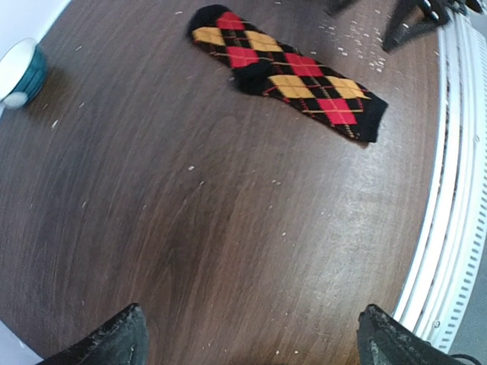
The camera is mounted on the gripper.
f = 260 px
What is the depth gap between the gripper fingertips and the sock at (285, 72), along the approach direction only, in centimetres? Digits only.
26.3
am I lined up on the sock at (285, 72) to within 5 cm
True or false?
false
